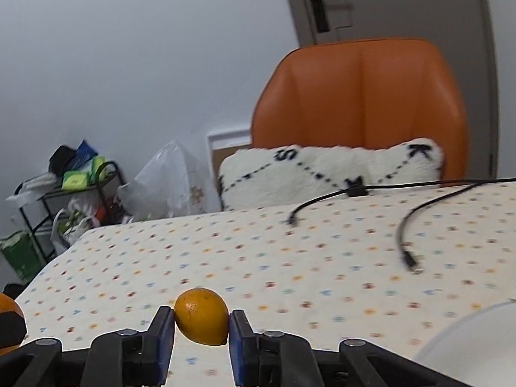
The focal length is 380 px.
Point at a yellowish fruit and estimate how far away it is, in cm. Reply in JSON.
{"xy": [200, 311], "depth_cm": 13.6}
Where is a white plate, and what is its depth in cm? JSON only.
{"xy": [498, 350], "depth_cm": 16.6}
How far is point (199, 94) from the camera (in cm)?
162.4
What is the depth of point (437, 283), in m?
0.265
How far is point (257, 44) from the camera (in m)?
1.442
